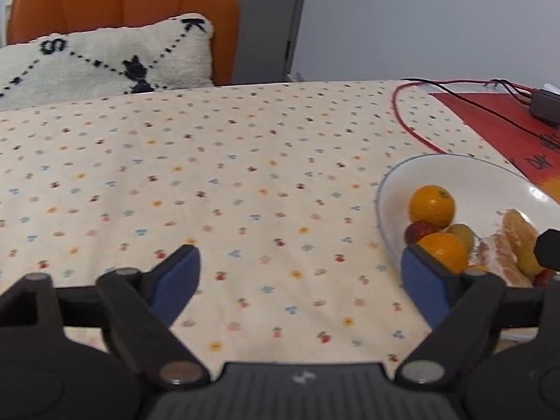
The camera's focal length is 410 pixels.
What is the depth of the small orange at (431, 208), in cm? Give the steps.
Physical size: about 3.0 cm
Opposite edges: (428, 222), (438, 186)
Size in the image = sqrt((438 - 428)^2 + (222 - 186)^2) = 37 px
Depth = focal length * physical size / size in the image = 410 * 3.0 / 37 = 33.2 cm
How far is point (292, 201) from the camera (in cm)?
34.1
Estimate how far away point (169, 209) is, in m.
0.307
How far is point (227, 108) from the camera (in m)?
0.453
